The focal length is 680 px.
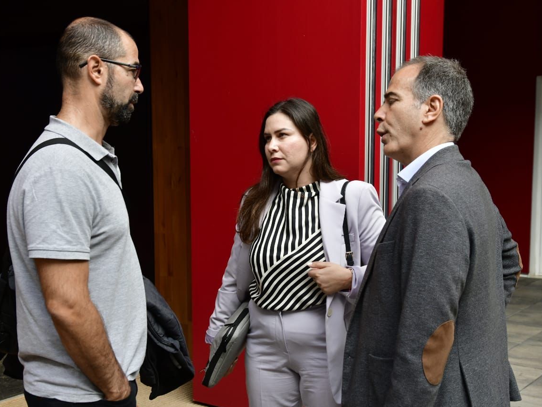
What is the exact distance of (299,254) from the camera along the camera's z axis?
7.60ft

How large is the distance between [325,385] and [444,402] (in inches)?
31.4

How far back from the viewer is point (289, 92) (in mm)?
3506

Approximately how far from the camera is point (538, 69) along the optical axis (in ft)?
28.1

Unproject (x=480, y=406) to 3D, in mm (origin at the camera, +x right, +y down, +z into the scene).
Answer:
(483, 467, 1552)

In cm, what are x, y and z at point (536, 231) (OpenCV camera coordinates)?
(337, 36, 861)

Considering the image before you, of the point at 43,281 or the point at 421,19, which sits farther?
the point at 421,19

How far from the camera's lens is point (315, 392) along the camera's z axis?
2.29 m

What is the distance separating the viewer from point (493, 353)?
5.30 ft

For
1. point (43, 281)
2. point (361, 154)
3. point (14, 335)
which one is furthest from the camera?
point (361, 154)

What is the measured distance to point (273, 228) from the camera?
239cm

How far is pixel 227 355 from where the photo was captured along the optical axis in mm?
2411

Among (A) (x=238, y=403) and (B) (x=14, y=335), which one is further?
(A) (x=238, y=403)

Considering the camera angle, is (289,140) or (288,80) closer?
(289,140)

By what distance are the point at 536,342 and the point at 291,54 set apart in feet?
11.2

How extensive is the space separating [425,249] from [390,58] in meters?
2.16

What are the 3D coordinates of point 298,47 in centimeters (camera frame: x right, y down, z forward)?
(14, -78, 346)

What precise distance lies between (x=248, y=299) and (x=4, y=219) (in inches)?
261

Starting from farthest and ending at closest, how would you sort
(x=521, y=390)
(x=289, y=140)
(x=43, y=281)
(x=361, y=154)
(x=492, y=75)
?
(x=492, y=75) → (x=521, y=390) → (x=361, y=154) → (x=289, y=140) → (x=43, y=281)

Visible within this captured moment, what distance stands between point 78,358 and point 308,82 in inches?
86.8

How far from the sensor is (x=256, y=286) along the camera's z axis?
247cm

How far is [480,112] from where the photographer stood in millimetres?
9053

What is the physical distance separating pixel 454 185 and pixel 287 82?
209cm
